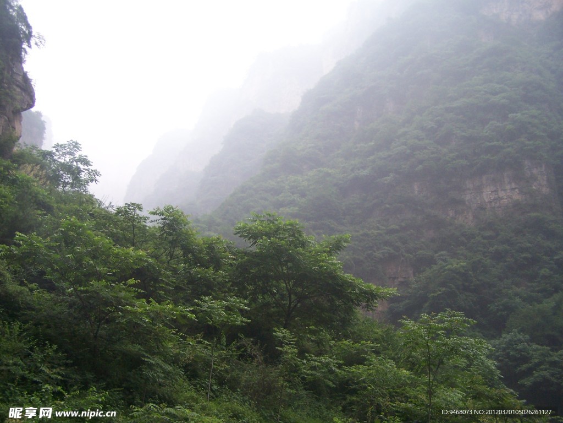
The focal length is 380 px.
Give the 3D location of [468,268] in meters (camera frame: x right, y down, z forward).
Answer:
(13.80, 4.21, 27.97)

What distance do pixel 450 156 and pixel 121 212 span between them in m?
35.9

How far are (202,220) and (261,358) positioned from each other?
34801mm

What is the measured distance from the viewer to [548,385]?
16.6 metres

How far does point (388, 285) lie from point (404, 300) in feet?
11.5

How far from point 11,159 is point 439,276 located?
2728cm

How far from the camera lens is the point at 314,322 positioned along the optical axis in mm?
11016

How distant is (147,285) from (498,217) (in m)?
33.6

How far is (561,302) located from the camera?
2223 centimetres

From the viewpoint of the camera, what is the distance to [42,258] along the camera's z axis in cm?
652

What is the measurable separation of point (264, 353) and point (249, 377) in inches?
77.0

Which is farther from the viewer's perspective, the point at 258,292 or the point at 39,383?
the point at 258,292

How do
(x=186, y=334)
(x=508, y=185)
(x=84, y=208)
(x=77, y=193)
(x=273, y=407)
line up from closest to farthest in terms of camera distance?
(x=273, y=407) < (x=186, y=334) < (x=84, y=208) < (x=77, y=193) < (x=508, y=185)

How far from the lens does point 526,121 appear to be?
3719 cm

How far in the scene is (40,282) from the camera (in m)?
9.28

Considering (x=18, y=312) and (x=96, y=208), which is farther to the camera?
(x=96, y=208)

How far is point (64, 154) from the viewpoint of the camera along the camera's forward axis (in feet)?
77.8

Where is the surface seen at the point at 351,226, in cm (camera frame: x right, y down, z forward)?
(713, 148, 3850)

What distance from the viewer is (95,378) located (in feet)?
20.0

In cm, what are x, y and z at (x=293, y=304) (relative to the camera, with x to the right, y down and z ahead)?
(37, 278, 1130)

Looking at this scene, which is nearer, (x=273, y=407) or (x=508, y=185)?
(x=273, y=407)

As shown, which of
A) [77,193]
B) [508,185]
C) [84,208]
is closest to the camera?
[84,208]

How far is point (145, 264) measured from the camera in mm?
8711
